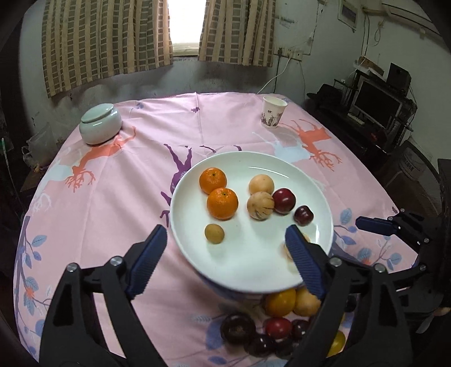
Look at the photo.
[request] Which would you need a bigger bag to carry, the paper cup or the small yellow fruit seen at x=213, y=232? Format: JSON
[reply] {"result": "the paper cup"}
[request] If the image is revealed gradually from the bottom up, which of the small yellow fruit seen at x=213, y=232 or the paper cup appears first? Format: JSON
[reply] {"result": "the small yellow fruit"}
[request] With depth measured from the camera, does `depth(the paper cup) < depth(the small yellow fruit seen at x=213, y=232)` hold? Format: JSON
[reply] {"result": "no"}
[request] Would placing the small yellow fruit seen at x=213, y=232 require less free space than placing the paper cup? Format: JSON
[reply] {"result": "yes"}
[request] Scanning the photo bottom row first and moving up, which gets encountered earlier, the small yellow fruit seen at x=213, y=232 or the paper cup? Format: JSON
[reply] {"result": "the small yellow fruit"}
